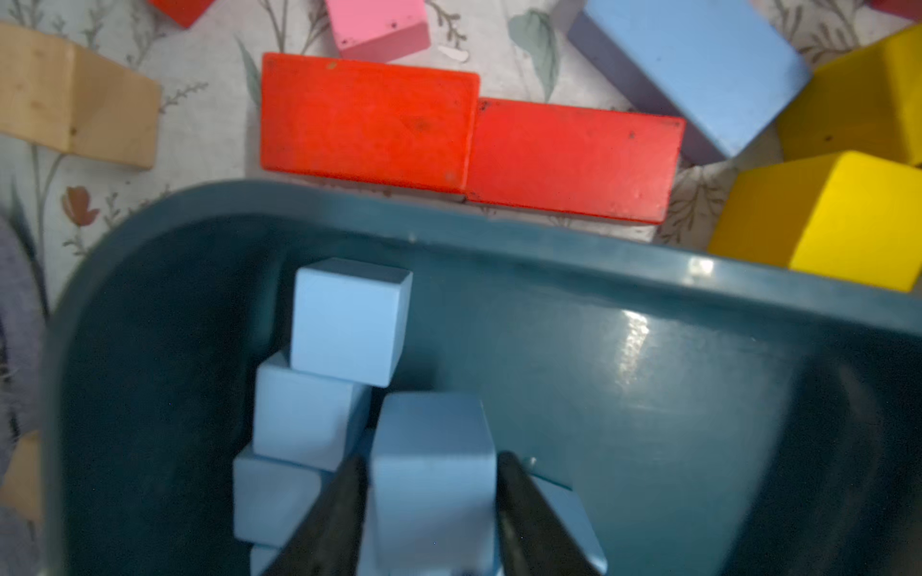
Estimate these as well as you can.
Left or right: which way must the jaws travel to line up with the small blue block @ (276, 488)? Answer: left
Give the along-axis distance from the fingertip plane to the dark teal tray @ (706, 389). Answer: roughly 2.2 centimeters
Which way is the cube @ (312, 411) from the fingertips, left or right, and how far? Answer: 3.7 centimeters to the left
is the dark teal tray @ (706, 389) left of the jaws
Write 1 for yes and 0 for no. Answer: 0
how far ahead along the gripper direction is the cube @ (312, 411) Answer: roughly 0.6 centimeters
